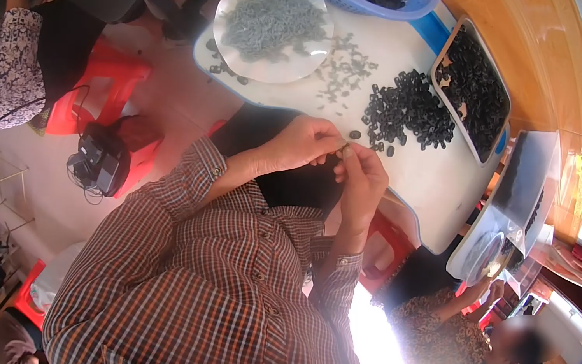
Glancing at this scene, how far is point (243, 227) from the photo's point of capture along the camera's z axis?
0.353m

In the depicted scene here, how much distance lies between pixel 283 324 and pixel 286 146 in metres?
0.225

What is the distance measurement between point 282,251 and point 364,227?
135 millimetres

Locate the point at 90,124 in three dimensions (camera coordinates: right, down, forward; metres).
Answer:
(-0.670, -0.185, 0.577)

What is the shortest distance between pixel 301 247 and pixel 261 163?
7.81 inches

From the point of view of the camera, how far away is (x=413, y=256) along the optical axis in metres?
0.917

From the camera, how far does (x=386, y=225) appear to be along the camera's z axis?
1180 mm

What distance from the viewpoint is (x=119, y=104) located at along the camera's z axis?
2.310 ft

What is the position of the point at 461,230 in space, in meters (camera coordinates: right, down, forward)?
(0.543, 0.160, 0.604)

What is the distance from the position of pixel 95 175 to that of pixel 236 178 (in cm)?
60.4

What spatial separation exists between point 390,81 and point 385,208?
3.486 ft

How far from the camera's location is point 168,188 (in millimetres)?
323

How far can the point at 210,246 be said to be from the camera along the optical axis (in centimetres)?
30.7

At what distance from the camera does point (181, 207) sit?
1.095ft

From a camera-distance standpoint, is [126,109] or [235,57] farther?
[126,109]

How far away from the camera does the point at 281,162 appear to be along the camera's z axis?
0.334 m

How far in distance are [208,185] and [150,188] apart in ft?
0.313

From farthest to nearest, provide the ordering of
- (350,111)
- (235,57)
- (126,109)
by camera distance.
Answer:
(126,109)
(350,111)
(235,57)

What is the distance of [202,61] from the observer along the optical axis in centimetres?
32.9

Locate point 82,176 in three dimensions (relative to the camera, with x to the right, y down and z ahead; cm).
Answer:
(-69.7, -0.4, 57.8)

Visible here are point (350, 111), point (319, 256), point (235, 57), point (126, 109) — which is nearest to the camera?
point (235, 57)
